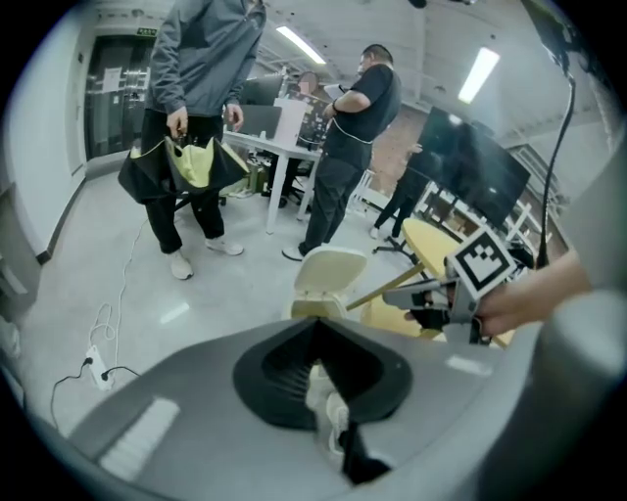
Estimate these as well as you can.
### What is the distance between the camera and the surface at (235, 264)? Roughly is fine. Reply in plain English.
Along the camera's viewing axis, the surface at (235, 264) is 37 inches out.

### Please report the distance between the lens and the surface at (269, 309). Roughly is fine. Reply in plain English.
The range from the camera to the surface at (269, 309) is 31 inches.

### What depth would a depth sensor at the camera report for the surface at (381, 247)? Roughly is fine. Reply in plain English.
The distance between the lens and the surface at (381, 247) is 67 inches.

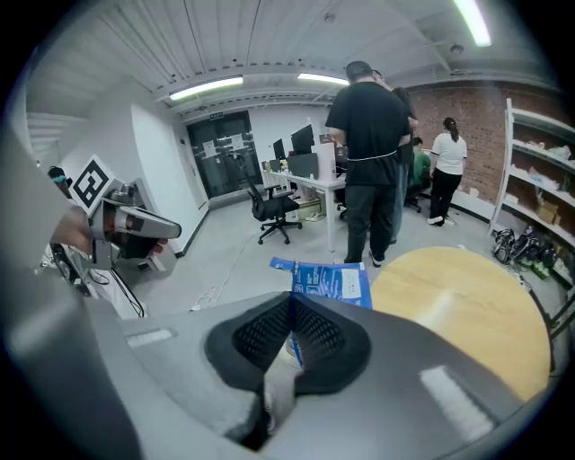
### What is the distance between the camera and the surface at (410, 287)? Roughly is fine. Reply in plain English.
Along the camera's viewing axis, the surface at (410, 287) is 10 inches out.

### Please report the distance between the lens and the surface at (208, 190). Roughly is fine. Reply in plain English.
The range from the camera to the surface at (208, 190) is 150 inches.

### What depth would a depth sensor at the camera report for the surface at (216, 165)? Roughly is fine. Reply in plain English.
The distance between the lens and the surface at (216, 165) is 142 inches.

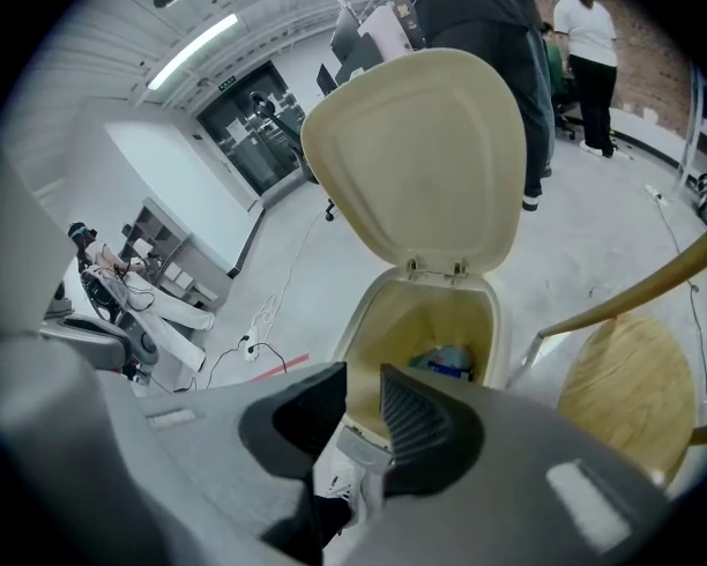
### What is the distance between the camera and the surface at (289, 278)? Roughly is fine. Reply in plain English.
Along the camera's viewing axis, the surface at (289, 278) is 46 inches out.

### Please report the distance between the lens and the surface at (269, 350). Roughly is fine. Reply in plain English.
The range from the camera to the surface at (269, 350) is 36 inches.

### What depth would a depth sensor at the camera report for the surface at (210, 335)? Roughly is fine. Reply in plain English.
The distance between the lens and the surface at (210, 335) is 54 inches.

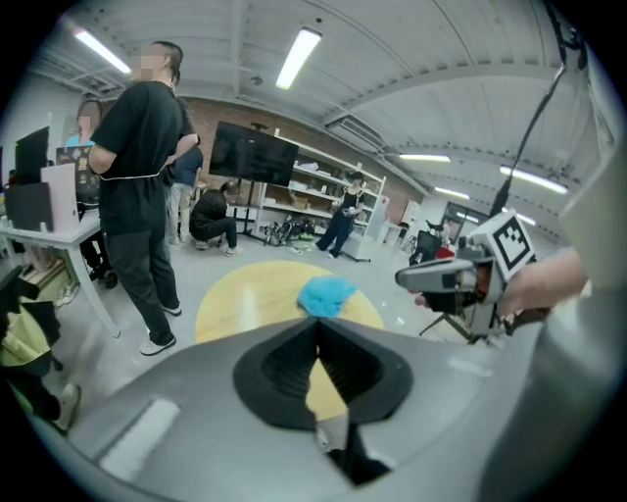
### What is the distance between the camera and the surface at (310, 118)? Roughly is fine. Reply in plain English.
Along the camera's viewing axis, the surface at (310, 118) is 111 inches out.

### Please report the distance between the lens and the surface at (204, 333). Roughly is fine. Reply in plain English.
The range from the camera to the surface at (204, 333) is 11 inches.

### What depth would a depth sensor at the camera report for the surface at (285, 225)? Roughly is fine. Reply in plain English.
The distance between the lens and the surface at (285, 225) is 106 inches.

